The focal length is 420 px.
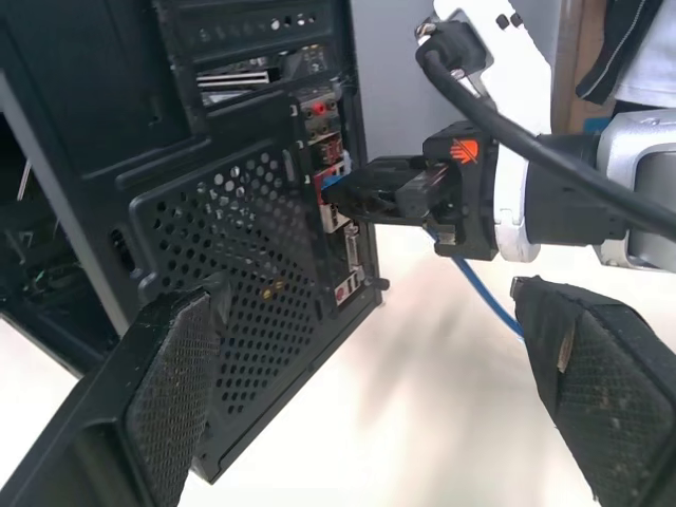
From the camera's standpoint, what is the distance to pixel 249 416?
0.817ft

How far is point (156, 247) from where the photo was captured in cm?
17.6

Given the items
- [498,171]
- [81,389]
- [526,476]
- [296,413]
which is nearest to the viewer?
[81,389]

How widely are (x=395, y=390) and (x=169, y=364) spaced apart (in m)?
0.23

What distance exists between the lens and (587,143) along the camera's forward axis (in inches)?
6.39

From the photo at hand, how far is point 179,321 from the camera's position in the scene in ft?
0.24

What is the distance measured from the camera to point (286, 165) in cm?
22.9

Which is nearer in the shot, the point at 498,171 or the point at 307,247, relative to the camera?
the point at 498,171

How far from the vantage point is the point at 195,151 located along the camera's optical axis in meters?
0.18

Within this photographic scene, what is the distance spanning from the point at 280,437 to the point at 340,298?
0.338 feet

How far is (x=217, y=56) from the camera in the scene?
18.4cm

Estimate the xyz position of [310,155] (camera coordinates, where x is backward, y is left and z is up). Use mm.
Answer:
(-246, 16, 59)

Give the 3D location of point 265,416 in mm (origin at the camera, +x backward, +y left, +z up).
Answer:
(-261, 46, -102)

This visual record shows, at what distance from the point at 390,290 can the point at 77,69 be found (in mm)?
286

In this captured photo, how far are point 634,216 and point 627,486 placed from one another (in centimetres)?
7.4

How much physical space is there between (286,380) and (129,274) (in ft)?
0.45

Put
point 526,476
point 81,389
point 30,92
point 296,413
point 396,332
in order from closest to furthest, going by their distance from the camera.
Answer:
point 81,389 < point 30,92 < point 526,476 < point 296,413 < point 396,332

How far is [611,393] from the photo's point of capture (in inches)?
2.58

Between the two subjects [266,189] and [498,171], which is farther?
[266,189]

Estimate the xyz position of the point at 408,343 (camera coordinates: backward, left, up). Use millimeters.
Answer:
(-315, -53, -67)

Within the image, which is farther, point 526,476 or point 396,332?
point 396,332

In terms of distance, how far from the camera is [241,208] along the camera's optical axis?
209 mm

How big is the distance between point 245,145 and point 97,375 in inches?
6.24
